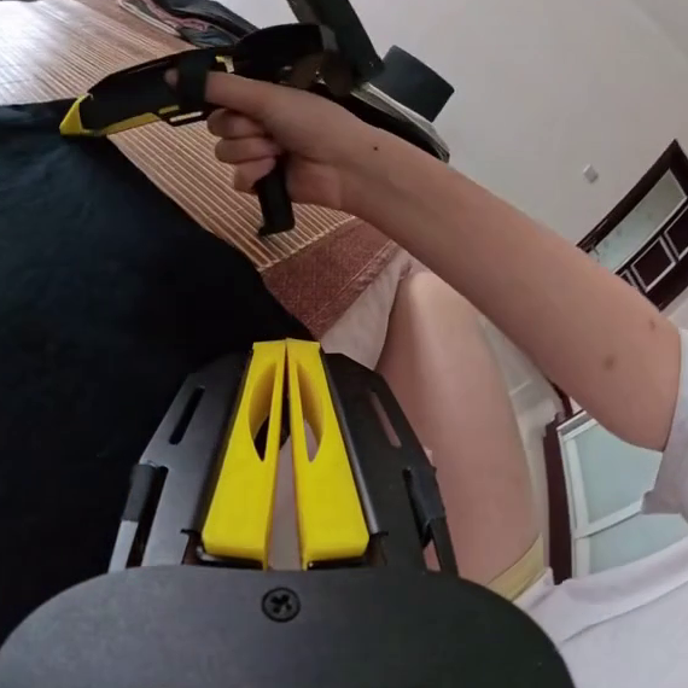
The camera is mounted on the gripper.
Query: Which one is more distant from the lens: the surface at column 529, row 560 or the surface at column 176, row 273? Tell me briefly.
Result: The surface at column 529, row 560, it's more distant.
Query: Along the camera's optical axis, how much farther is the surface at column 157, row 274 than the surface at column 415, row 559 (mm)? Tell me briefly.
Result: 109mm.
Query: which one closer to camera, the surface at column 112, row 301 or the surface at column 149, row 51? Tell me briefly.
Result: The surface at column 112, row 301 is closest.
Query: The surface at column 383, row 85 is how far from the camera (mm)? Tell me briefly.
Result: That's 2011mm.
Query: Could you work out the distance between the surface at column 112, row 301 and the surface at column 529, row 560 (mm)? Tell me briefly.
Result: 413mm
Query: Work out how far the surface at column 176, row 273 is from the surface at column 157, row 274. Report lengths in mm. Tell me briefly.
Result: Somewhere around 12mm.
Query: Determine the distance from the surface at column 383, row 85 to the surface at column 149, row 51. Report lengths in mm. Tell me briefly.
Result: roughly 2139mm
